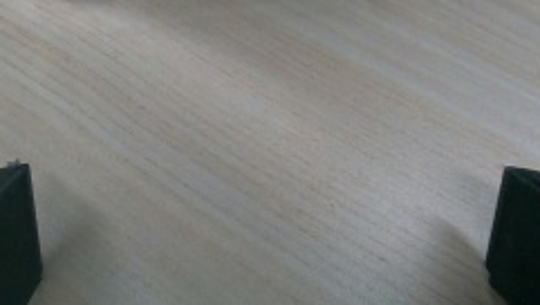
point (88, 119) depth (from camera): 11.1 cm
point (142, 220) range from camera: 10.1 cm
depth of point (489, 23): 13.4 cm
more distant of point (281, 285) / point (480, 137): point (480, 137)
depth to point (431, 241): 10.5 cm
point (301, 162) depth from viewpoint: 11.1 cm
